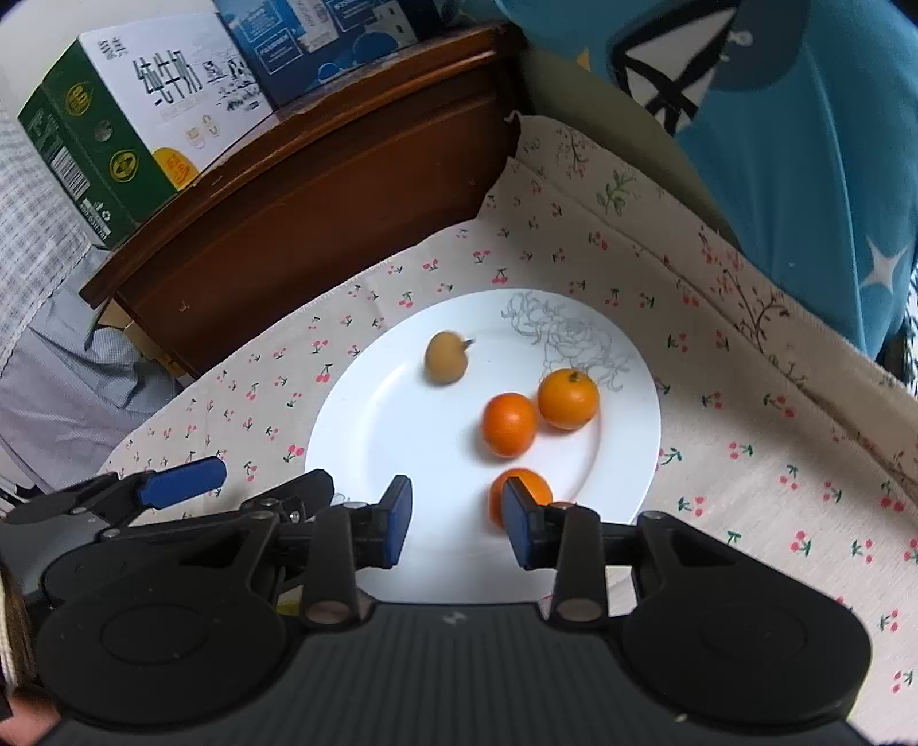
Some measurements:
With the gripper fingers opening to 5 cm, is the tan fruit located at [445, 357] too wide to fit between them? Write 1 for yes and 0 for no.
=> 0
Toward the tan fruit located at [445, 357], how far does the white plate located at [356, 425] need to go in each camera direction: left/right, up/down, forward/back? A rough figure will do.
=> right by 6 cm; up by 4 cm; back by 1 cm
